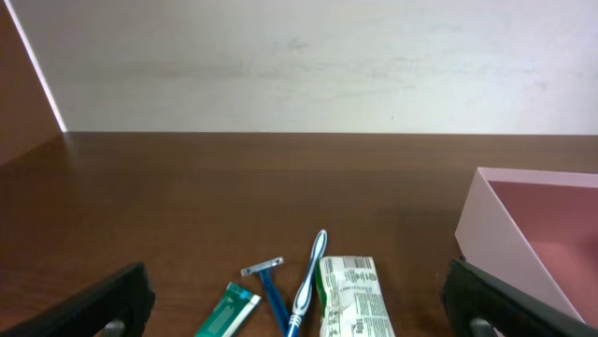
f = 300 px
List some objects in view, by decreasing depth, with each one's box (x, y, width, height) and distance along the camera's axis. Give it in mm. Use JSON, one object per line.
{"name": "pink box", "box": [456, 168, 142, 160], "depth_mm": 338}
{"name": "blue razor", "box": [241, 257, 49, 79], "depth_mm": 279}
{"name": "green toothpaste tube", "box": [195, 283, 66, 54], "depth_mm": 273}
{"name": "blue toothbrush", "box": [287, 229, 40, 108], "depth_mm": 272}
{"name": "white soap package", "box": [316, 256, 79, 81], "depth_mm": 259}

